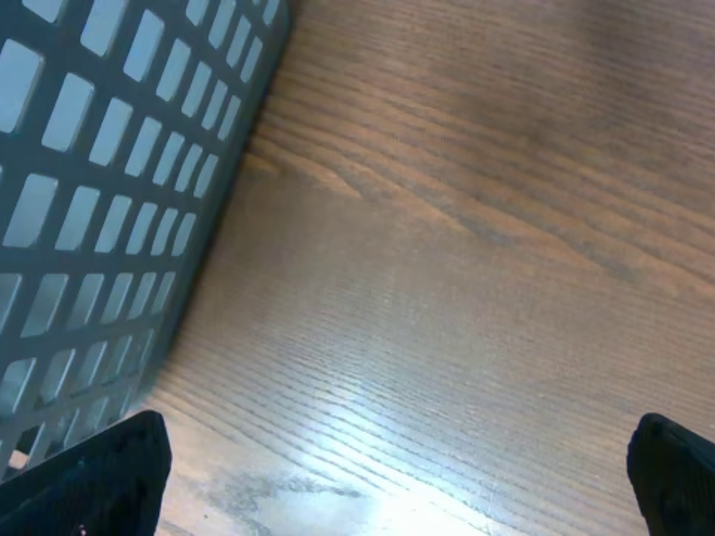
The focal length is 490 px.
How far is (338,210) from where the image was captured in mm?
327

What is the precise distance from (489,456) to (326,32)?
0.30m

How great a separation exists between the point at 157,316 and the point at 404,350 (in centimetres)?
16.0

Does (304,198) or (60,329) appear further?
(304,198)

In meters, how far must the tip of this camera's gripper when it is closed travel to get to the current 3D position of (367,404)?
0.23

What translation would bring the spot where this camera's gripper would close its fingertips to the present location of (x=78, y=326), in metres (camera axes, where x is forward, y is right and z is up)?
(0.150, -0.142, 0.005)

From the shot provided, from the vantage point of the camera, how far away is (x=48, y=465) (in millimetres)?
76

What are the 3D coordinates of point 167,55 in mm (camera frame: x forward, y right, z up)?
(230, -87, 98)

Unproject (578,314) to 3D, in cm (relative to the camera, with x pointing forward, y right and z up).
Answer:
(29.0, 13.8, -2.9)

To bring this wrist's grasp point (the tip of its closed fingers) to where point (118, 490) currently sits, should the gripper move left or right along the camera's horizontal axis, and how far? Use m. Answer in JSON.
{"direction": "left", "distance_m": 0.048}

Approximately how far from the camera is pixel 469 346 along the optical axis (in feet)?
1.00

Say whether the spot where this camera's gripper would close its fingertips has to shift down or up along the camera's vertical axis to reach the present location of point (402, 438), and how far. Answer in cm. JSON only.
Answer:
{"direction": "down", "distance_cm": 7.6}

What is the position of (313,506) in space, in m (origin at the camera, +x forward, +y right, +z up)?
(0.322, -0.029, -0.159)

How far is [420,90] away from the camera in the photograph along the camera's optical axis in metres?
0.32

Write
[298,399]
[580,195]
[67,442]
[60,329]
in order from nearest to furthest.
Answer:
[60,329]
[67,442]
[580,195]
[298,399]

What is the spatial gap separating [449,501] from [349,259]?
168 millimetres

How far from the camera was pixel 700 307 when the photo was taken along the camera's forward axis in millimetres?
275

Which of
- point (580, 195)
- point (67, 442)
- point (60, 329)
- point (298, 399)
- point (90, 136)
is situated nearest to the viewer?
point (90, 136)

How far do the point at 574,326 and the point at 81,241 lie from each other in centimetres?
27.1

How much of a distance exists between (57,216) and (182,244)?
110 mm

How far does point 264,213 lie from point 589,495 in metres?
0.28

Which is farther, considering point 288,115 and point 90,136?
point 288,115

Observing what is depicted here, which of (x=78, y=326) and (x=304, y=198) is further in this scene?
(x=304, y=198)

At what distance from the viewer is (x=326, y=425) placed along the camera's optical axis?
322mm

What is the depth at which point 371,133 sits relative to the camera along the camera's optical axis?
0.33 metres

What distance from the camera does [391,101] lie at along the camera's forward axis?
1.059ft

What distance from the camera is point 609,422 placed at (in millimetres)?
284
